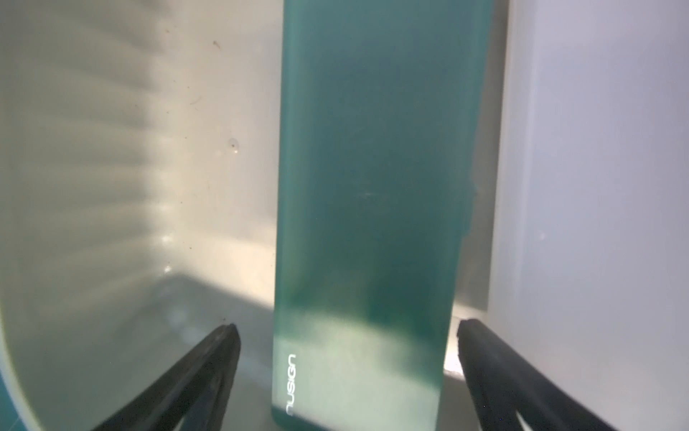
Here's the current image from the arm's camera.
Question: What lateral offset separates the green case at [384, 61] from the gripper's fingertips?
Answer: right by 1.3 centimetres

Question: Work out how far the green case at [384, 61] is from the camera's viewpoint.
Answer: 8.3 centimetres

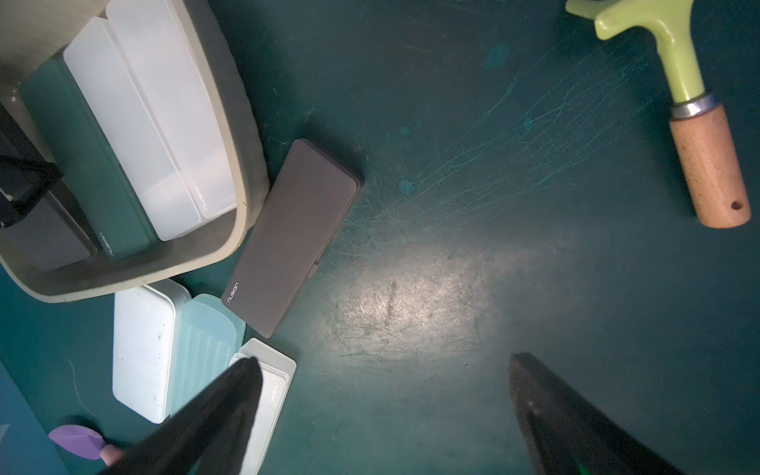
Question: What lateral offset separates the green case at [80, 141] from the gripper's fingertips?
Answer: left by 31.4 centimetres

Question: Work out how far the green case at [80, 141] is from the camera's viewpoint.
Answer: 27.7 centimetres

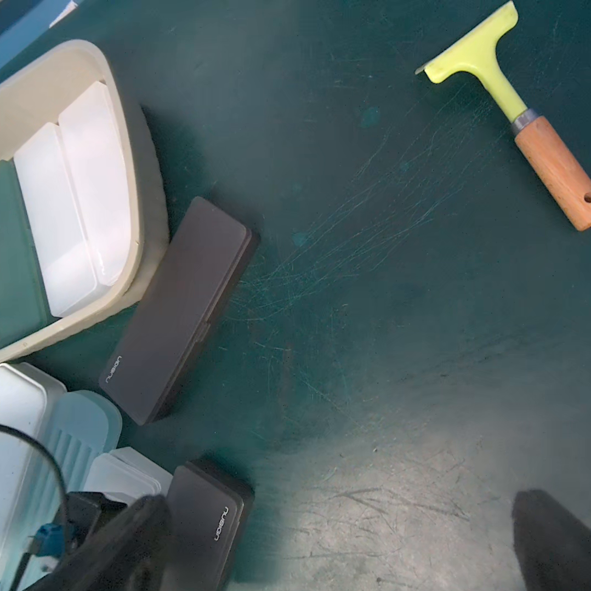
Question: What lateral offset separates the wooden handle at [573, 190] from the gripper's fingertips?
Answer: right by 16.5 centimetres

Question: Work out how far the wooden handle at [573, 190] is from the camera's viewpoint.
Answer: 25.6 centimetres

